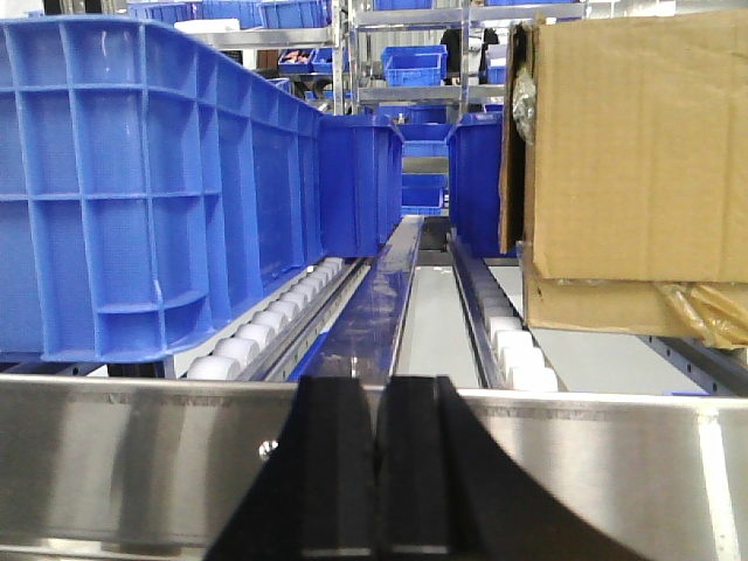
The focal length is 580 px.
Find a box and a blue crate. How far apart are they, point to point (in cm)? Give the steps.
Box: pixel (631, 151), depth ≈ 34.4 cm
Blue crate: pixel (140, 188), depth ≈ 27.8 cm
Gap across the image ≈ 26.6 cm
Depth gap = 34.4 - 27.8 = 6.6 cm
Distance = √(gap across the image² + depth gap²) = √(26.6² + 6.6²) = 27.4 cm
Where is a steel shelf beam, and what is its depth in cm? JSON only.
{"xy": [127, 456], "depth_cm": 21.8}
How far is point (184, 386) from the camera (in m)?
0.221
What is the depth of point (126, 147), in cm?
27.3
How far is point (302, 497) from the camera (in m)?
0.078
